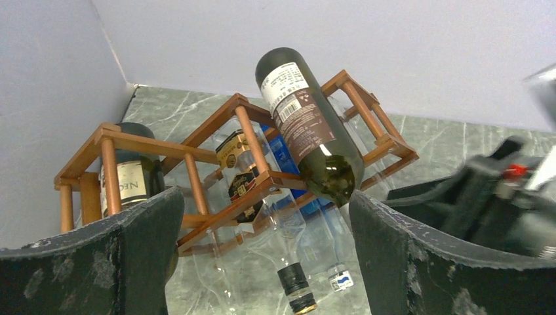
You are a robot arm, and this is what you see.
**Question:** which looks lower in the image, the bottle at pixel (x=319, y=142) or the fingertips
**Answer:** the fingertips

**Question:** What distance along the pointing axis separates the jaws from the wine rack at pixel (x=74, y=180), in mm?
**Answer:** 122 mm

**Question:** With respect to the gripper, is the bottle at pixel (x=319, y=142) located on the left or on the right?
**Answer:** right

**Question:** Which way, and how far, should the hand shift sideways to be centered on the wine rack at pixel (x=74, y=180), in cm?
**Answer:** 25 cm to the left

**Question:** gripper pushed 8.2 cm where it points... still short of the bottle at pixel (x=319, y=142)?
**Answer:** yep

